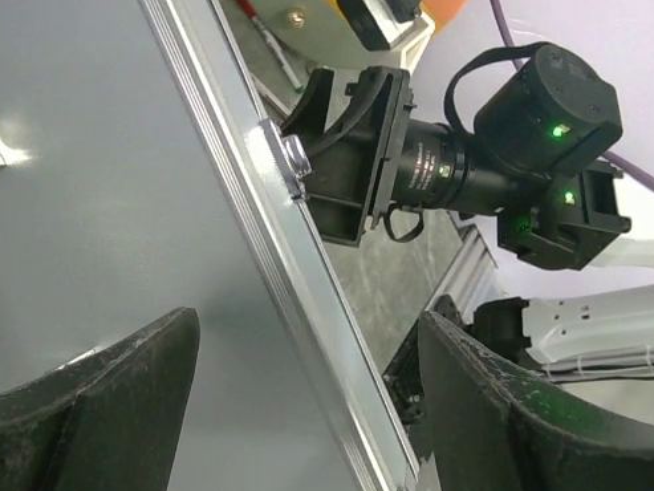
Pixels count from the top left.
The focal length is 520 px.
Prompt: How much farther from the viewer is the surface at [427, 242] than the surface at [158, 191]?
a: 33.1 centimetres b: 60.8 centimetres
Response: b

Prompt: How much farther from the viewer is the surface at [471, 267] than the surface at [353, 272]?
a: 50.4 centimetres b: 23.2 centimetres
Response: b

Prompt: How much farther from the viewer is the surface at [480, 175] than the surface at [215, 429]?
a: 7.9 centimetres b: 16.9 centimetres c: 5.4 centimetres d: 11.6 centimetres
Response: b

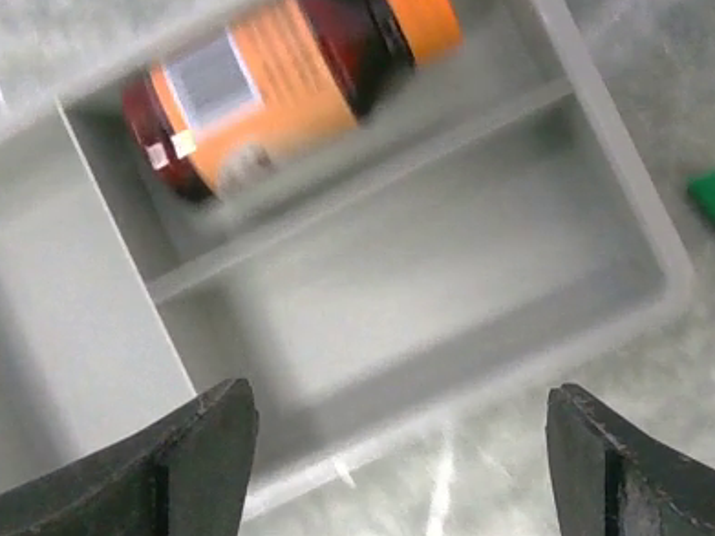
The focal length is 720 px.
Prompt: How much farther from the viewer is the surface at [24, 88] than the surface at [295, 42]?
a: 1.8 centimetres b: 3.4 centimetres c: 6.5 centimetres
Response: c

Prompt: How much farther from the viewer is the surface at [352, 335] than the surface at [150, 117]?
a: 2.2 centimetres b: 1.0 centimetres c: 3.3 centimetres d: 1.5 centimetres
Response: c

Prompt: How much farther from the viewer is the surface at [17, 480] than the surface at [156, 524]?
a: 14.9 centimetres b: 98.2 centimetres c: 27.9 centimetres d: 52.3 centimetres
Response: a

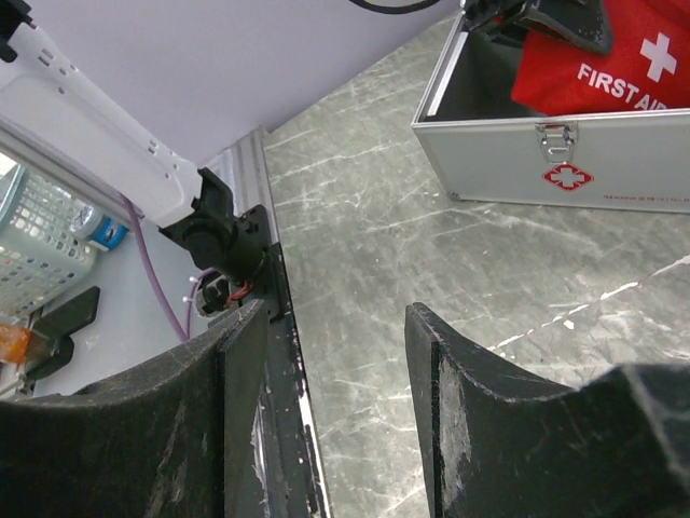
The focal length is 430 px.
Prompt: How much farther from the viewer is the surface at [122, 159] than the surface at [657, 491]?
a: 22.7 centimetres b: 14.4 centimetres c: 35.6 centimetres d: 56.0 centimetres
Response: c

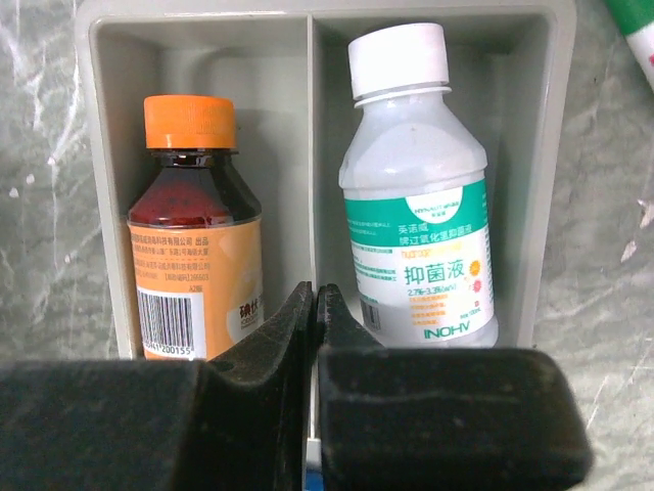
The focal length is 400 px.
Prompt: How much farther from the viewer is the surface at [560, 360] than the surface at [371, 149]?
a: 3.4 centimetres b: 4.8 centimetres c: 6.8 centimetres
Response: b

